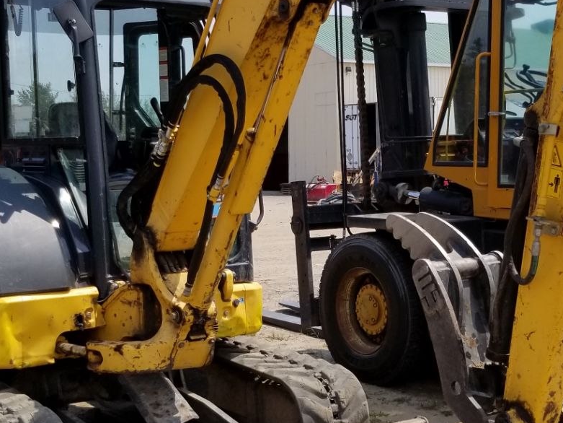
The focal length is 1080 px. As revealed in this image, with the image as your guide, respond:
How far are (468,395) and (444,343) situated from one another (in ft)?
0.65

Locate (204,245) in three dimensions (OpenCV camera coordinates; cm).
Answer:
(-36, 16, 515)

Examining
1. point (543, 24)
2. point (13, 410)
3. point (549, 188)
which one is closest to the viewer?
point (549, 188)

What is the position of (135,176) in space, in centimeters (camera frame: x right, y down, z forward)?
(-71, -17, 533)

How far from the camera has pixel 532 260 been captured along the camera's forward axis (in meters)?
3.40

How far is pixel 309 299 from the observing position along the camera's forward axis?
316 inches

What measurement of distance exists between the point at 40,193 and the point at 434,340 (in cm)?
259

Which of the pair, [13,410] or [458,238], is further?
[13,410]

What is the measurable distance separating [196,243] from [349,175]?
4.50 metres

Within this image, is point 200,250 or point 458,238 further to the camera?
point 200,250

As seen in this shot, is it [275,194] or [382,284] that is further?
[275,194]

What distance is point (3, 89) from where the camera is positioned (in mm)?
6025

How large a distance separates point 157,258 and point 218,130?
29.1 inches

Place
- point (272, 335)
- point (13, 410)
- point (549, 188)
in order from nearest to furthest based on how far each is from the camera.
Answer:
1. point (549, 188)
2. point (13, 410)
3. point (272, 335)

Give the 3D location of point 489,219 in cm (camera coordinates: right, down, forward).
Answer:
(139, 5, 716)

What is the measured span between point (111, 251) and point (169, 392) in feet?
2.47

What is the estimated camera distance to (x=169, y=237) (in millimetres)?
5184

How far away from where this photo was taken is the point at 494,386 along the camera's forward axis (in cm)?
358

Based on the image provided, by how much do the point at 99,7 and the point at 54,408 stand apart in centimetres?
208

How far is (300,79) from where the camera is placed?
4.84m

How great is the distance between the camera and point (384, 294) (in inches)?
293

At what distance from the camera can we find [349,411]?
5580mm

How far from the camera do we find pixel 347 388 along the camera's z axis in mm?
5617
